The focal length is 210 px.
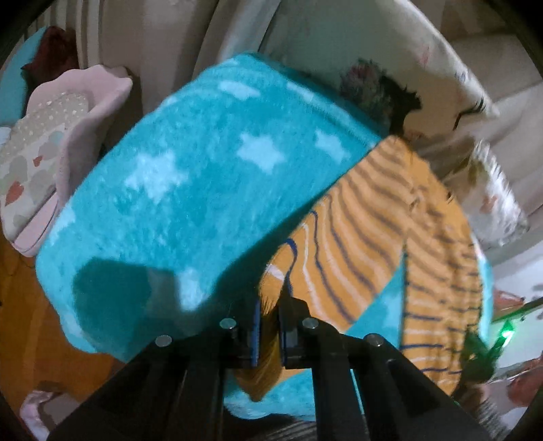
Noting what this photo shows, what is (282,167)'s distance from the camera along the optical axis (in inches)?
7.88

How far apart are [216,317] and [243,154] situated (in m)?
0.14

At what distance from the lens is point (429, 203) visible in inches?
11.65

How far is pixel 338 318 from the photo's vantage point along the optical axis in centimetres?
16.1

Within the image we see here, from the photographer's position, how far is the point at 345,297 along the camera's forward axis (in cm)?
17.0

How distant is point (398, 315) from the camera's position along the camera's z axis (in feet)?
0.63

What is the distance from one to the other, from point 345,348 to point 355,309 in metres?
0.12

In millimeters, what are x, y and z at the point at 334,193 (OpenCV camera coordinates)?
(65, -34, 201)

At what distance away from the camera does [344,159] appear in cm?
24.7

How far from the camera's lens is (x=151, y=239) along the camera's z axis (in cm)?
13.1

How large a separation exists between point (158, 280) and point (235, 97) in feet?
0.68

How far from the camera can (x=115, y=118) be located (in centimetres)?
41.0

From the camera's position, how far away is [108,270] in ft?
0.36

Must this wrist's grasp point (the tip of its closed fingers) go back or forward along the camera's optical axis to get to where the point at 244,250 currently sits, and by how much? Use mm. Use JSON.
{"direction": "forward", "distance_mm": 25}

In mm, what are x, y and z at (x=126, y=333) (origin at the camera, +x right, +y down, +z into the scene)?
(-93, 70, 101)

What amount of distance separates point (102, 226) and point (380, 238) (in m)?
0.26

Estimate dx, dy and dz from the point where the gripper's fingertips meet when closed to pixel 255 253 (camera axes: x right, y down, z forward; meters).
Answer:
(-0.011, -0.015, 0.028)

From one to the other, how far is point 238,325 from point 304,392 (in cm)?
11.1

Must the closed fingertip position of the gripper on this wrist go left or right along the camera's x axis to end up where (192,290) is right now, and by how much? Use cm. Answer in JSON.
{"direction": "left", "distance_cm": 5.1}

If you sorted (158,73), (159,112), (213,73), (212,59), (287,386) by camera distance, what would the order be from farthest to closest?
(158,73) → (212,59) → (213,73) → (159,112) → (287,386)

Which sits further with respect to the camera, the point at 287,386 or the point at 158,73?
the point at 158,73

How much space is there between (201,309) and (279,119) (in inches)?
8.46

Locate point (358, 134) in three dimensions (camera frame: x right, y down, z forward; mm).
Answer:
(141, -144, 285)

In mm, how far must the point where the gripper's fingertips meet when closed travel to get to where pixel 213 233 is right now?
55

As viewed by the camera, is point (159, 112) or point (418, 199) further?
point (418, 199)

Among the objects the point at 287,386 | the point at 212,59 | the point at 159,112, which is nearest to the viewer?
the point at 287,386
